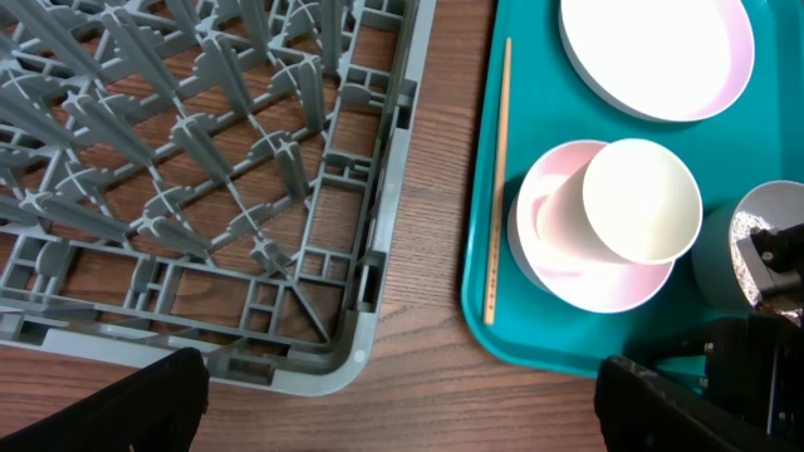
Find the left/right offset of the white cup near (x=621, y=215) relative to the tips of the gripper. Give it in inches. Round it. Reply in plain English.
It's 5 in right.
gap between jaw tips and the thin wooden stick? Give it in inches. Round it. Reply in plain English.
The fingertips are 9 in from the thin wooden stick.
Can you see if the pink bowl near (x=607, y=288) is left of the fingertips? Return a boolean.
False
gripper pushed 4 in where it points... still short of the white cup near (x=621, y=215)? Return a boolean.
True
How far is the pink bowl near (x=607, y=288) beyond where the jaws currently end, along the gripper axis? Give it in inches. Round it. Reply in plain English.
6 in ahead.
